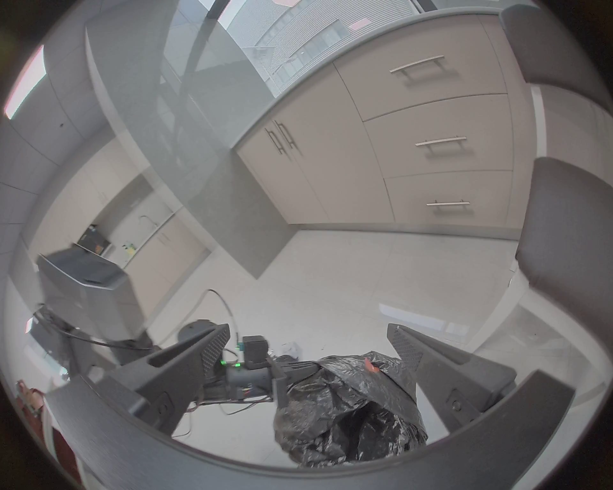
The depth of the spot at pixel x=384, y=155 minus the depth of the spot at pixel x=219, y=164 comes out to -36.1 cm.
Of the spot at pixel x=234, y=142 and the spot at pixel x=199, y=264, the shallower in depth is the spot at pixel x=234, y=142.
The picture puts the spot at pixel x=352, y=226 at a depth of 95.2 cm.
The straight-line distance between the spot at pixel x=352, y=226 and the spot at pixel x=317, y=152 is 47.2 cm.
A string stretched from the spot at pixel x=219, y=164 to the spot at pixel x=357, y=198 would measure 80.6 cm.
